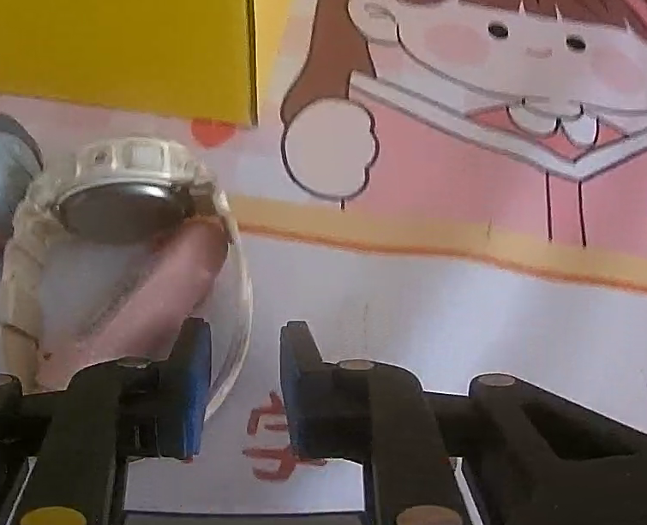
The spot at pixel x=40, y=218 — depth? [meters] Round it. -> Depth: 0.17 m.
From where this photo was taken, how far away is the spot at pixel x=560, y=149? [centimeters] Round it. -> The camera is 23 cm from the spot at pixel x=560, y=149.
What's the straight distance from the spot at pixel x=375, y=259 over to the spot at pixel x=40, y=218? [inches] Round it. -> Somewhere around 4 in.
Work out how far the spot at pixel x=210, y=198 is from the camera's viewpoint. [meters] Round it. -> Looks like 0.17 m.
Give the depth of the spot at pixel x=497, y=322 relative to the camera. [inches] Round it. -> That's 8 in.
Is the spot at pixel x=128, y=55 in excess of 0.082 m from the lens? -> yes
